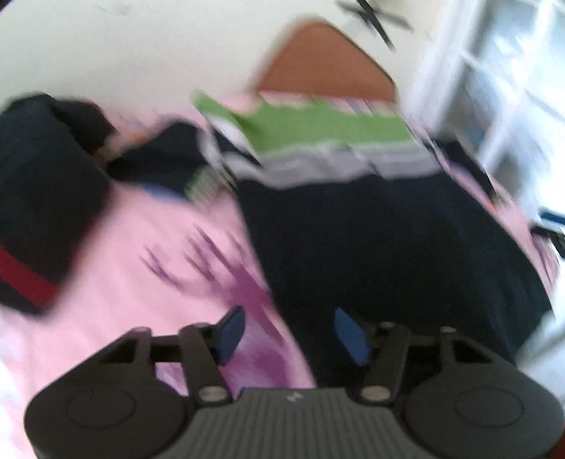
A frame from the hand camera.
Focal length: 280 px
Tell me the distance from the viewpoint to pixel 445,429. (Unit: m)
Approximately 0.038 metres.
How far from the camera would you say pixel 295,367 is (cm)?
Somewhere near 15.2 centimetres.
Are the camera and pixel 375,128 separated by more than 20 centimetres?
Yep
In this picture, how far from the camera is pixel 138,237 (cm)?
Close to 20.4 centimetres.
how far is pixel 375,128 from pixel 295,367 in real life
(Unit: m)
0.408 metres
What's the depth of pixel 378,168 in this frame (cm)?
33.0 centimetres from the camera.
